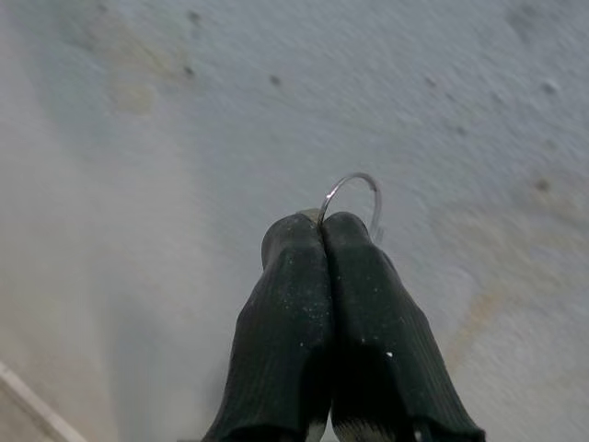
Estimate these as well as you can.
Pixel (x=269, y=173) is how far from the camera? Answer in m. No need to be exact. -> 0.21 meters.
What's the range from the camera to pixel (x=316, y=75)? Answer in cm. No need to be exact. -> 18 centimeters.
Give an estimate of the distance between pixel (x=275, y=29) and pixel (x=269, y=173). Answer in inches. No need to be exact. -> 3 inches.
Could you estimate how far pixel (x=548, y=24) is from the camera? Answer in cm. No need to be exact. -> 12 centimeters.
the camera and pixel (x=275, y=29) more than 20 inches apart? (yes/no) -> No.
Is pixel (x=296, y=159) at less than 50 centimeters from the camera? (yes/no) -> Yes.
